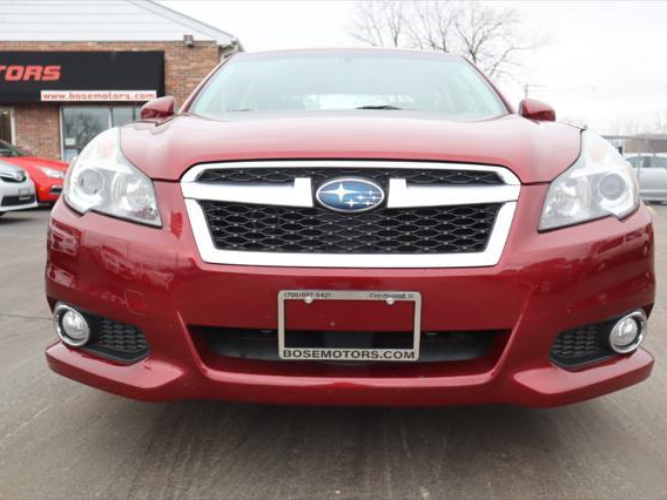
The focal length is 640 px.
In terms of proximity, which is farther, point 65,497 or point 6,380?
point 6,380

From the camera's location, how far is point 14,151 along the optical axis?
36.3 ft

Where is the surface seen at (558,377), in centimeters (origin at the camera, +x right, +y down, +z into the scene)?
(65, 37, 187)

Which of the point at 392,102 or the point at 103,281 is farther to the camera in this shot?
the point at 392,102

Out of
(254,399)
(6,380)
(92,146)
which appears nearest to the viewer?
(254,399)

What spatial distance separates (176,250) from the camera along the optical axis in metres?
1.81

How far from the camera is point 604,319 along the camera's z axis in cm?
189

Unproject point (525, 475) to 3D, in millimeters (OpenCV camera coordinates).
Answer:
(604, 711, 2018)

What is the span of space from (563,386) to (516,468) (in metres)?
0.38

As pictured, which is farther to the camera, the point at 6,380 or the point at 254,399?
the point at 6,380

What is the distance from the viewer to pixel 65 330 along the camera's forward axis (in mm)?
2031

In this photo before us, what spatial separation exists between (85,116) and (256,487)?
16966mm

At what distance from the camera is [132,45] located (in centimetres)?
1683

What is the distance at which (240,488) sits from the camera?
1918 millimetres

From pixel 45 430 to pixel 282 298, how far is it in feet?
3.97

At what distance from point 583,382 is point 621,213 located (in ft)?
1.76

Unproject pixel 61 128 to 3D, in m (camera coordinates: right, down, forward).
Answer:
(-7.24, -3.24, 17.09)

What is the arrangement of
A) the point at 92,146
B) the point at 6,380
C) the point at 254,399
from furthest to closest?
the point at 6,380 > the point at 92,146 > the point at 254,399

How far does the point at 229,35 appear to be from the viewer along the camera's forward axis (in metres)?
16.8

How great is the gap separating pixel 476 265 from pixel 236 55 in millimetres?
2208

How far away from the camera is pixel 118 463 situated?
2.09 meters

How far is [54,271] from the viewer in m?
2.02

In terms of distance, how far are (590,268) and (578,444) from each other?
0.76 meters
